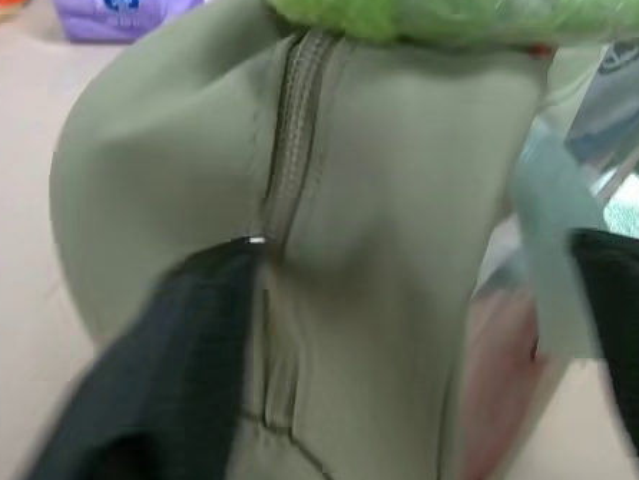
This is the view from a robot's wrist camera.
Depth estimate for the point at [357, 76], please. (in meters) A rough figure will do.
0.10 m

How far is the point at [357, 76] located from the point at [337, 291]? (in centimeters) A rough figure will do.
4 cm

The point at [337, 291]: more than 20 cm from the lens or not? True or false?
false

